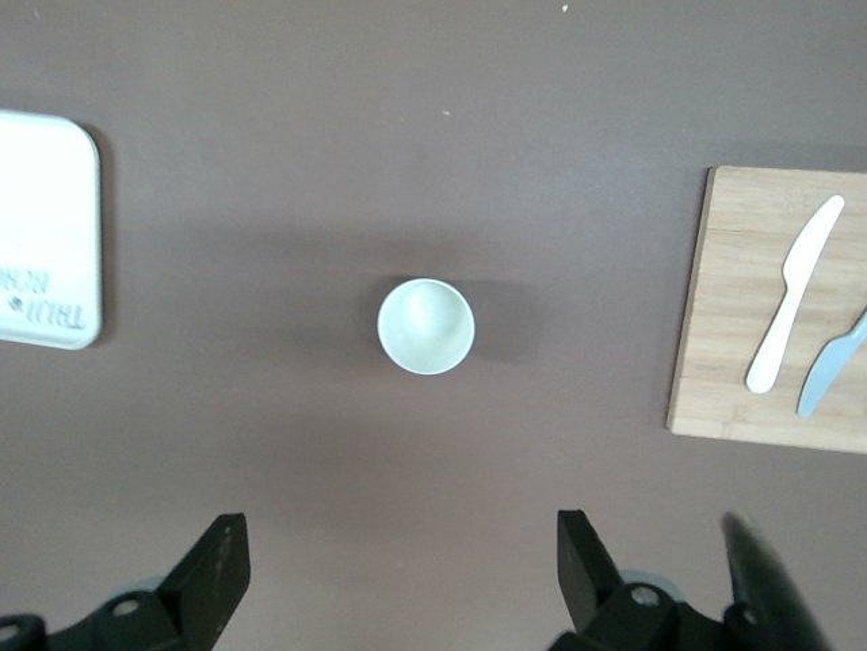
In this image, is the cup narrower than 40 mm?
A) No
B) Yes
A
